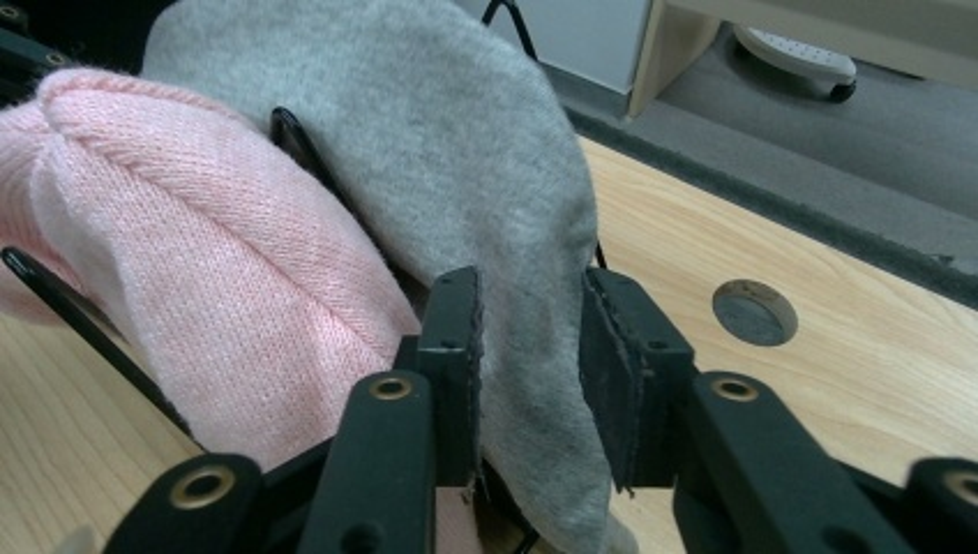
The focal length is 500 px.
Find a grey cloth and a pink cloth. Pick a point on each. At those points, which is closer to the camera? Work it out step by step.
Grey cloth: pixel (425, 107), depth ≈ 12.0 cm
Pink cloth: pixel (158, 201), depth ≈ 9.7 cm
Compare the depths: 9.7 < 12.0
Closer to the camera: pink cloth
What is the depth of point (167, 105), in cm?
10.4
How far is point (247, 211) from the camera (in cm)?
10.1
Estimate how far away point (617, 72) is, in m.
1.368
